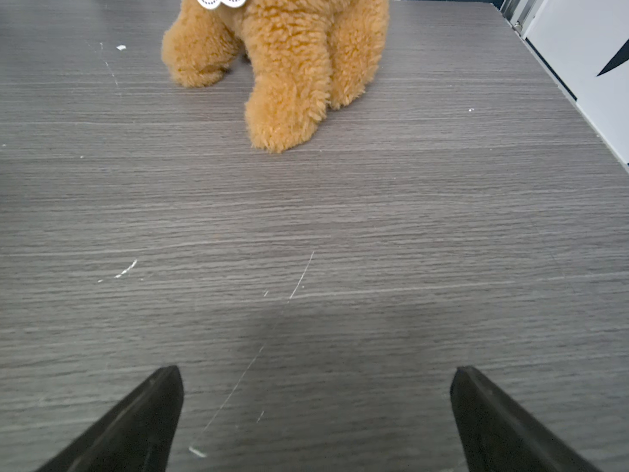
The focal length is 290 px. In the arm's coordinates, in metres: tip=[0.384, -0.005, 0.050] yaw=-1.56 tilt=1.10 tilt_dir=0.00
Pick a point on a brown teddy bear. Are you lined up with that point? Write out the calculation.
Brown teddy bear: at (309, 23)
Going straight down, the gripper lands at: (325, 395)
Offset right in the picture ≈ -0.013 m
Offset up in the picture ≈ 0.174 m
Picture right, in the arm's axes = (cos(yaw), sin(yaw)) = (cos(-1.56), sin(-1.56)) = (0.011, -1.000)
Picture up, in the arm's axes = (-sin(yaw), cos(yaw)) = (1.000, 0.011)
Move = offset right * picture right + offset up * picture up = -0.013 * (0.011, -1.000) + 0.174 * (1.000, 0.011) = (0.174, 0.015) m
Goal = tip + move = (0.384, -0.005) + (0.174, 0.015) = (0.558, 0.010) m
Distance to move = sqrt(0.174^2 + 0.015^2) = 0.175 m
Lined up (within 0.02 m)? 0.175 >= 0.02, so no
